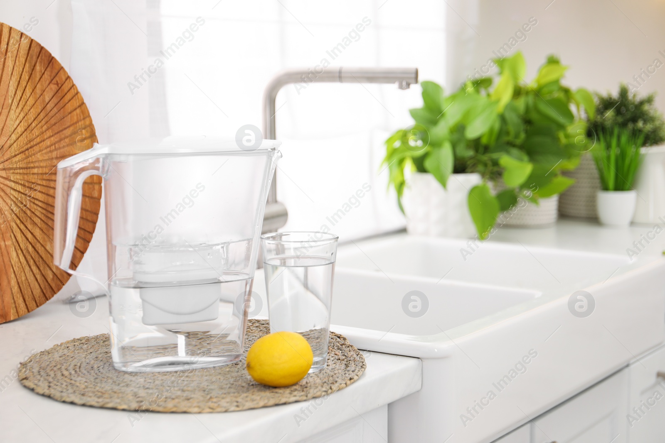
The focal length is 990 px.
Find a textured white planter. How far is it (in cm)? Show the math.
Location: (439, 205)
Opposite edges: (402, 200), (468, 209)
Span in pixels = sqrt((468 - 402)^2 + (209 - 200)^2) = 67 px
True span: about 13.3 cm
Depth = focal length * true span / span in pixels = 990 * 13.3 / 67 = 196.5 cm
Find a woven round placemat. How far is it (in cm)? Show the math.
Location: (176, 388)
Opposite edges: (21, 378), (362, 373)
Span in pixels = sqrt((362 - 21)^2 + (378 - 373)^2) = 341 px
True span: about 34.8 cm
Depth = focal length * true span / span in pixels = 990 * 34.8 / 341 = 101.0 cm
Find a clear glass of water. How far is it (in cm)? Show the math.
Location: (301, 285)
Opposite edges: (294, 232), (312, 370)
Span in pixels = sqrt((312 - 294)^2 + (370 - 232)^2) = 139 px
True span: about 15.2 cm
Depth = focal length * true span / span in pixels = 990 * 15.2 / 139 = 108.3 cm
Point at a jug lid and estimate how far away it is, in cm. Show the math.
Location: (171, 147)
Opposite edges: (58, 163), (279, 141)
Span in pixels = sqrt((279 - 58)^2 + (163 - 141)^2) = 222 px
True span: about 23.4 cm
Depth = focal length * true span / span in pixels = 990 * 23.4 / 222 = 104.4 cm
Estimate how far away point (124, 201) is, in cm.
103.5
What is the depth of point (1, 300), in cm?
126.2
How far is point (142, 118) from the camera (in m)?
1.462
